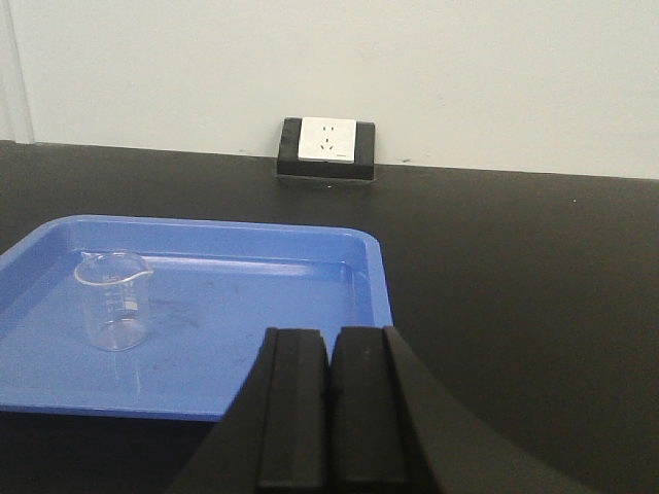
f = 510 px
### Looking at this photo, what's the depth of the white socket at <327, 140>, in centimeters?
The white socket at <327, 140> sits about 79.2 cm away.

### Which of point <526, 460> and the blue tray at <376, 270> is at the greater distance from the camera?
It's the blue tray at <376, 270>.

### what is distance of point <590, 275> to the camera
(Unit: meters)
Depth: 0.535 m.

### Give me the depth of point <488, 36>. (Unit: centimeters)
It's 76.9 cm away.

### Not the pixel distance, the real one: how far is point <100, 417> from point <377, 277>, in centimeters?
That's roughly 23.7 cm.

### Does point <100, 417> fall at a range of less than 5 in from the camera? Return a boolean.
False

